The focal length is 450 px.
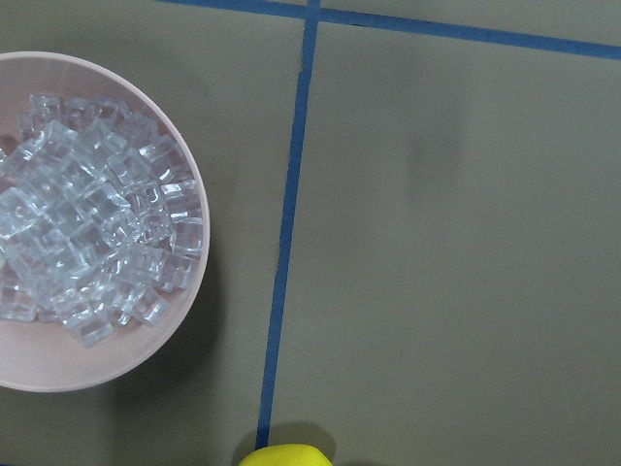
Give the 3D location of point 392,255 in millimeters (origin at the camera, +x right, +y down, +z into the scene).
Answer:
(66, 20, 366)

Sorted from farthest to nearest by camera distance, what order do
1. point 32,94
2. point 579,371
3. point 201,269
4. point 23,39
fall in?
point 579,371, point 23,39, point 32,94, point 201,269

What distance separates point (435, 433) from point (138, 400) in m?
0.25

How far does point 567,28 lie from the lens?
35.1cm

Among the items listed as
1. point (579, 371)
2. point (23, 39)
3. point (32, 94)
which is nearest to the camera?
point (32, 94)

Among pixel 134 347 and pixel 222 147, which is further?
pixel 222 147

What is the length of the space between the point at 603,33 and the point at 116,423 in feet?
1.66

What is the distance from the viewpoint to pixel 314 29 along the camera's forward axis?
34.9 cm

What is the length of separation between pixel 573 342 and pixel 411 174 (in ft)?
0.65

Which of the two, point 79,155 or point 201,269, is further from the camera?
point 79,155

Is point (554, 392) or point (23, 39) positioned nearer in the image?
point (23, 39)

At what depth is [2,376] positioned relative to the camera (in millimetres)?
280

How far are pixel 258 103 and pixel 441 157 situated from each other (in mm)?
152

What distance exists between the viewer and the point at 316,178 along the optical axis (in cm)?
36.0

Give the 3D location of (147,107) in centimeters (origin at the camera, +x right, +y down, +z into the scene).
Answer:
(-10.1, -7.7, 27.7)

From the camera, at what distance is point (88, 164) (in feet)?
0.99

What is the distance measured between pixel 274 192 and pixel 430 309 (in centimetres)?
16.0

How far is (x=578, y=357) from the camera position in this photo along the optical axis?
37.6 centimetres

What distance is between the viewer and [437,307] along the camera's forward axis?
370 mm

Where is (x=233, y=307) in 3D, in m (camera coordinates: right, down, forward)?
(-0.064, 0.062, 0.368)

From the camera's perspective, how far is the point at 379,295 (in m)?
0.37

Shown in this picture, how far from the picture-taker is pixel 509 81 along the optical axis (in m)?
0.35

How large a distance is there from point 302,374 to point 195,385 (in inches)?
3.53
